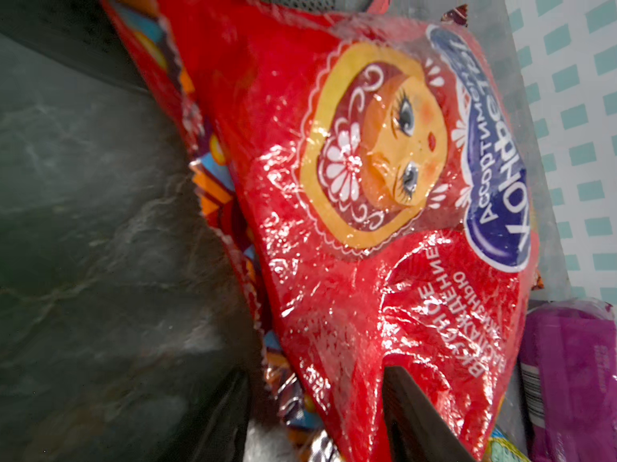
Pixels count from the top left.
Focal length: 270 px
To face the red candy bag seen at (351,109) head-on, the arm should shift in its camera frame up.
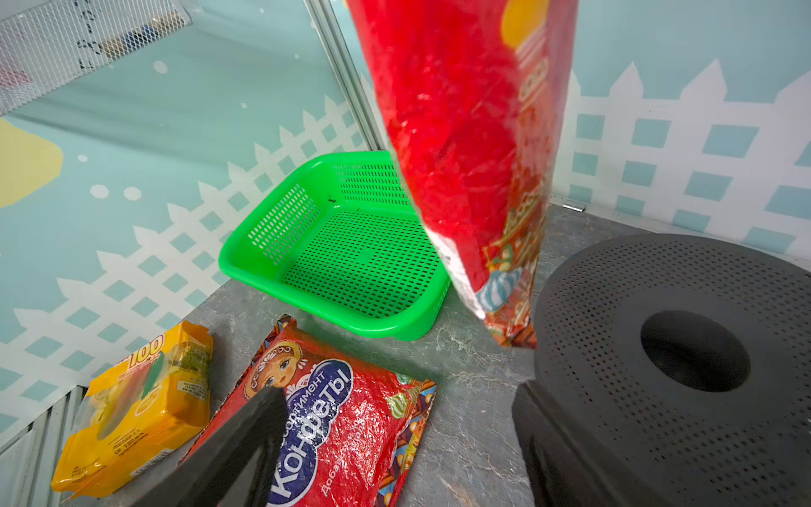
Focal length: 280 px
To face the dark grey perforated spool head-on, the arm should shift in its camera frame down.
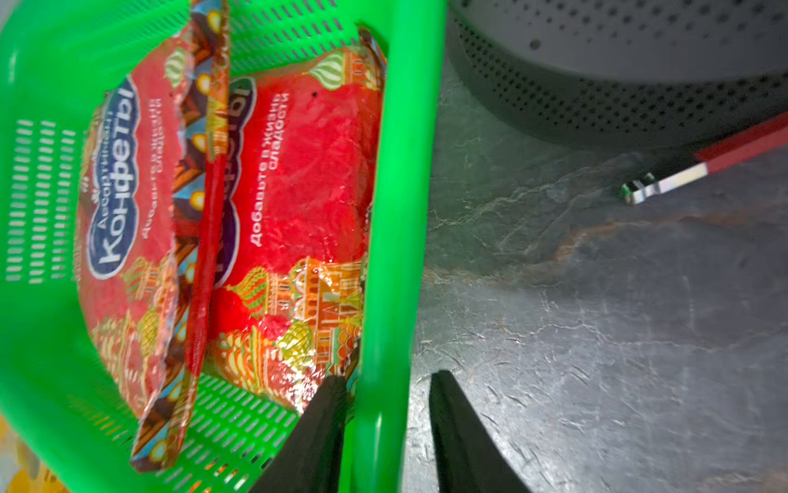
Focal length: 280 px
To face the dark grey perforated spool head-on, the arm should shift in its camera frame up.
